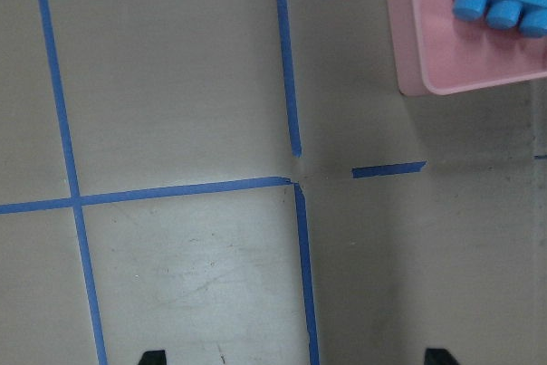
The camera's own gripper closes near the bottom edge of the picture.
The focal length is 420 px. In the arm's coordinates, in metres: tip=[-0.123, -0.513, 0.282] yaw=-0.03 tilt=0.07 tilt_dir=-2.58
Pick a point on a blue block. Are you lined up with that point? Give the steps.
Blue block: at (523, 6)
Where the gripper would land: (292, 218)
Offset right in the picture ≈ 0.178 m
Offset up in the picture ≈ 0.184 m
Picture right, in the arm's axes = (cos(yaw), sin(yaw)) = (cos(-0.03), sin(-0.03)) = (1.000, -0.030)
Picture up, in the arm's axes = (-sin(yaw), cos(yaw)) = (0.030, 1.000)
Move = offset right · picture right + offset up · picture up = 0.178 · (1.000, -0.030) + 0.184 · (0.030, 1.000) = (0.184, 0.179) m
Target = tip + move = (-0.123, -0.513) + (0.184, 0.179) = (0.061, -0.334) m
Distance to move = √(0.184² + 0.179²) = 0.257 m
Lined up (within 0.02 m)? 0.257 ≥ 0.02, so no
